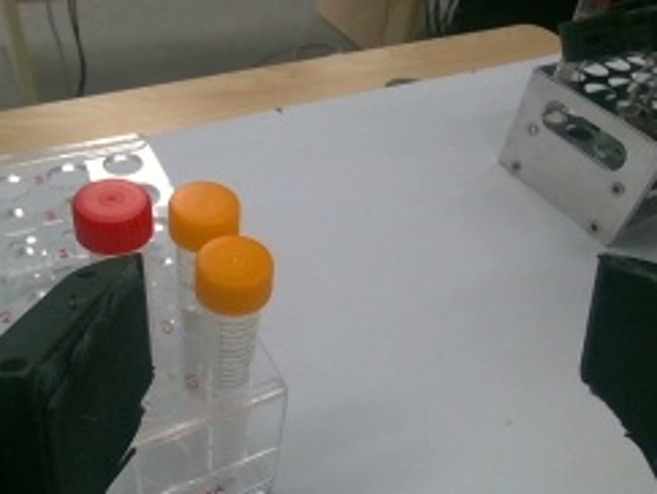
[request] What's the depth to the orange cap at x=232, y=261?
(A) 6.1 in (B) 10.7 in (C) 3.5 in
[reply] (A) 6.1 in
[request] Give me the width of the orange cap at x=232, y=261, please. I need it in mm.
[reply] 20 mm
